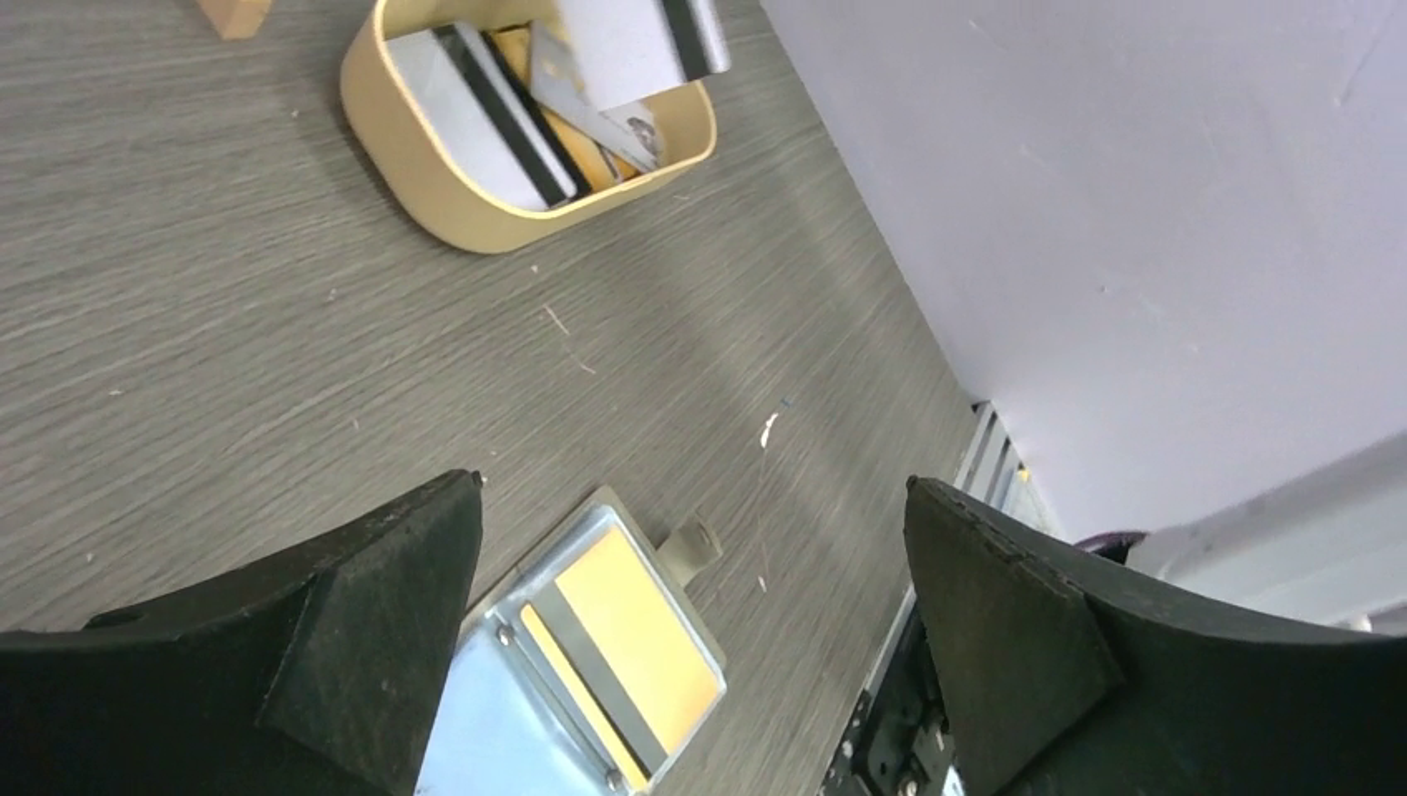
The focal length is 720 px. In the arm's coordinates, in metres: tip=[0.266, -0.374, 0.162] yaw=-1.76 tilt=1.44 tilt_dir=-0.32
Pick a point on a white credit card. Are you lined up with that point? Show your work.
White credit card: at (647, 42)
Going straight down, the gripper lands at: (394, 606)
Error right in the picture ~ 0.006 m
Error up in the picture ~ 0.188 m
Picture right, in the arm's axes = (cos(yaw), sin(yaw)) = (cos(-1.76), sin(-1.76)) = (-0.188, -0.982)
Picture up, in the arm's axes = (-sin(yaw), cos(yaw)) = (0.982, -0.188)
Move = error right * picture right + error up * picture up = 0.006 * (-0.188, -0.982) + 0.188 * (0.982, -0.188) = (0.183, -0.041) m
Target = tip + move = (0.266, -0.374) + (0.183, -0.041) = (0.449, -0.415) m
Distance to move = sqrt(0.183**2 + (-0.041)**2) = 0.188 m
Lined up (within 0.02 m)? 0.188 >= 0.02, so no
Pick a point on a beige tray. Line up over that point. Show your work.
Beige tray: at (447, 203)
Going straight down, the gripper lands at: (394, 606)
Error right in the picture ~ -0.026 m (as if seen from straight overhead; perspective puts the point's pixel right of the landing spot)
Error up in the picture ~ 0.138 m
Picture right, in the arm's axes = (cos(yaw), sin(yaw)) = (cos(-1.76), sin(-1.76)) = (-0.188, -0.982)
Picture up, in the arm's axes = (-sin(yaw), cos(yaw)) = (0.982, -0.188)
Move = error right * picture right + error up * picture up = -0.026 * (-0.188, -0.982) + 0.138 * (0.982, -0.188) = (0.140, 0.000) m
Target = tip + move = (0.266, -0.374) + (0.140, 0.000) = (0.406, -0.374) m
Distance to move = sqrt(0.140**2 + 0.000**2) = 0.140 m
Lined up before the move (within 0.02 m)? 0.140 >= 0.02, so no
